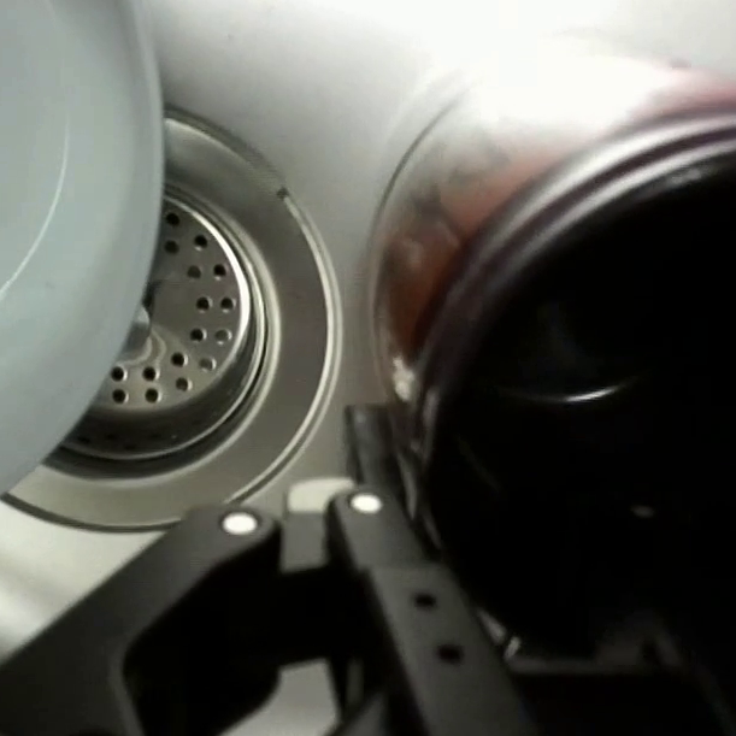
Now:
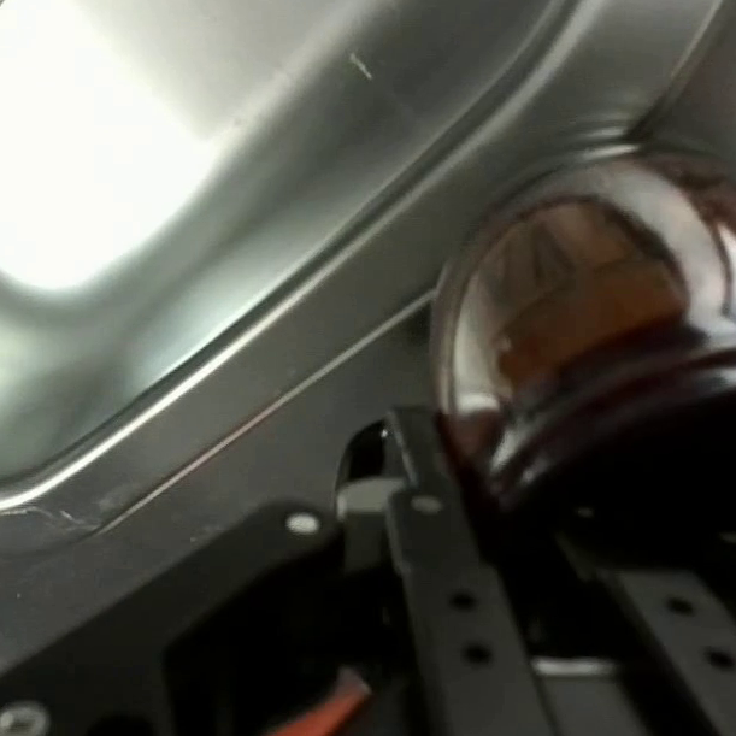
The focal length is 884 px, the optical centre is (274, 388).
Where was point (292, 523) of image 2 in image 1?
on the gripper
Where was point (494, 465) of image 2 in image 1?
on the gripper
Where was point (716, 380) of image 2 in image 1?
moved
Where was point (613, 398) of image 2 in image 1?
moved
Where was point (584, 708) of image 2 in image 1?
on the gripper
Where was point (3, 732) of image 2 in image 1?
on the gripper
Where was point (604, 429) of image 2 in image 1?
moved
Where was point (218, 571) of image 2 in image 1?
on the gripper
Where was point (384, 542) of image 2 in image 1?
on the gripper
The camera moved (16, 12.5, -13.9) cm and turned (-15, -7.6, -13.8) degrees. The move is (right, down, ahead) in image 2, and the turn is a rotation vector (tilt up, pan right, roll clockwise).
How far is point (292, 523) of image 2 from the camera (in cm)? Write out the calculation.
Match in image 1: it moves with the camera, so can't triangulate
Depth ≈ 12.0 cm
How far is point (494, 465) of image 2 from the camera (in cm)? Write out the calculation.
Match in image 1: it moves with the camera, so can't triangulate
Depth ≈ 13.6 cm
